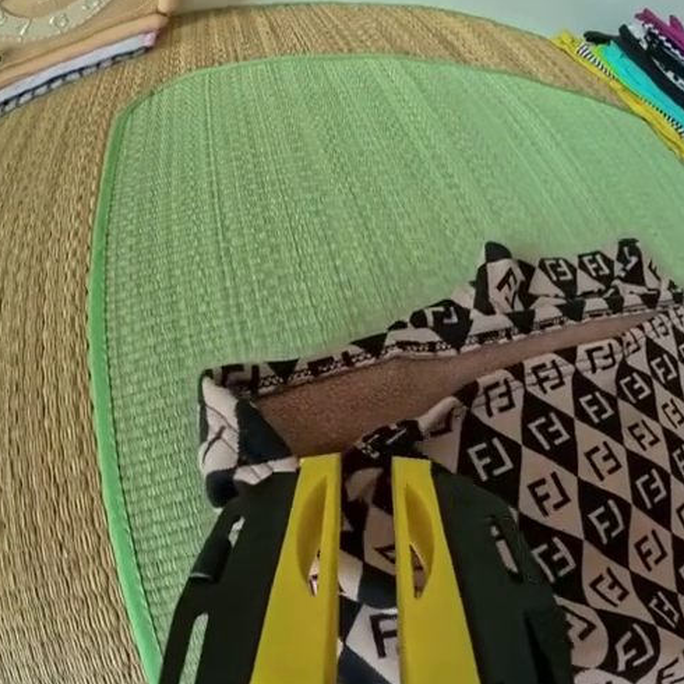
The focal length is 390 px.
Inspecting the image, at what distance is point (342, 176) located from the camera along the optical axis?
363mm

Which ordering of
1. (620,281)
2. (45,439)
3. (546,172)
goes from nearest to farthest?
(45,439), (620,281), (546,172)

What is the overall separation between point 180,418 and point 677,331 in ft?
1.451

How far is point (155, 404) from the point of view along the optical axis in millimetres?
242

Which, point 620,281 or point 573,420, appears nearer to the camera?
point 573,420

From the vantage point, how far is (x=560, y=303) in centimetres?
29.6

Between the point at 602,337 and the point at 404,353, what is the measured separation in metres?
0.177

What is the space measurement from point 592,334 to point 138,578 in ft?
1.231

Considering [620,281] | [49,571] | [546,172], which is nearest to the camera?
[49,571]

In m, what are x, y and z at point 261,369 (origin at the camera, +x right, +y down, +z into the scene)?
(-0.050, 0.016, 0.246)

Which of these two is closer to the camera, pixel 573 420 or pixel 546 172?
pixel 573 420

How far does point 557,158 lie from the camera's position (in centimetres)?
44.2

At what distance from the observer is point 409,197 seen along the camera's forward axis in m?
0.358

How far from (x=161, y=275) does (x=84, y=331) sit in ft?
0.234

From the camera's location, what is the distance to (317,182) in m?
0.356

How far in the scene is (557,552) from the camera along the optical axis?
0.620 ft

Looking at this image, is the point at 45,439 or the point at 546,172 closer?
the point at 45,439

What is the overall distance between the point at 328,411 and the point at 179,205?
0.232m

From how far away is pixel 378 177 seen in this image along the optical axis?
0.368 metres

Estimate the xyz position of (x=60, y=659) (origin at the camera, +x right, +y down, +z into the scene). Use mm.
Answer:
(-189, 179, 152)

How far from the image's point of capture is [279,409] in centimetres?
23.6

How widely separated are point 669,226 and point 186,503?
64.4 cm

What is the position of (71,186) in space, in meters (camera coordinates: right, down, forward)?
(-0.270, -0.180, 0.348)
